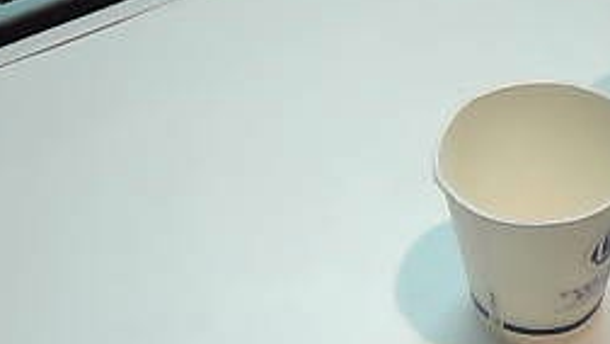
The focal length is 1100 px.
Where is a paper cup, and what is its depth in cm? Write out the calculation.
Pixel: (541, 163)
Edge pixels: (487, 326), (564, 86)
Size in pixels = sqrt((564 - 487)**2 + (326 - 86)**2) = 252 px
Physical size ~ 9.7 cm
Depth = focal length * physical size / size in pixels = 1100 * 9.7 / 252 = 42.3 cm
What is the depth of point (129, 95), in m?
0.55
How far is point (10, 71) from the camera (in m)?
0.57
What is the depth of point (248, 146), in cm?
52.1
